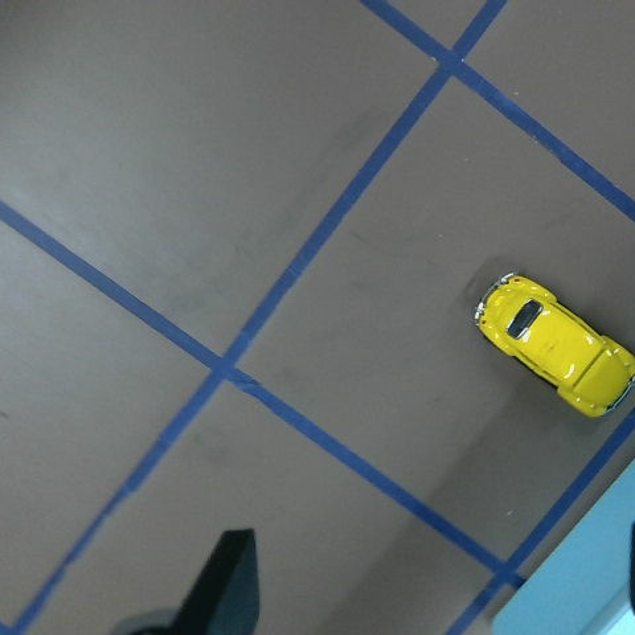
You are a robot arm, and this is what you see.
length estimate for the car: 11cm
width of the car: 4cm
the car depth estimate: 37cm
